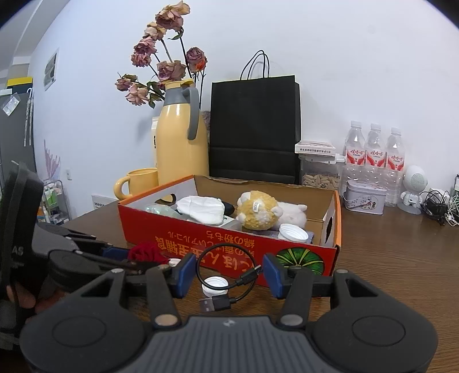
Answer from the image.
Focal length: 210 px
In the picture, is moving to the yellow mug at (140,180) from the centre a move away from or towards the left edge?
towards
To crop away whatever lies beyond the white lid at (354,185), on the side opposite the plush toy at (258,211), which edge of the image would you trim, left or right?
right
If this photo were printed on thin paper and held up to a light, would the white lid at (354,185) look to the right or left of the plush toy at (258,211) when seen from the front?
right
